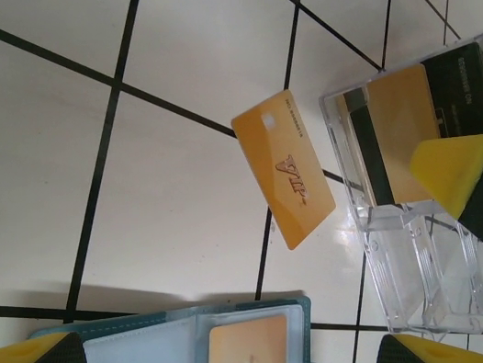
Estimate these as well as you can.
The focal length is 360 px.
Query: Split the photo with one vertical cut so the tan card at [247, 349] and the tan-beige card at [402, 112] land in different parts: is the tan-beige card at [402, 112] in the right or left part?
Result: right
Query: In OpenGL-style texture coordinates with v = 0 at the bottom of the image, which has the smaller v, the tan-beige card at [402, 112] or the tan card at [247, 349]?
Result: the tan card
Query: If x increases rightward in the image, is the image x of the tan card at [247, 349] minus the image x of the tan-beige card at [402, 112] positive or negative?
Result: negative
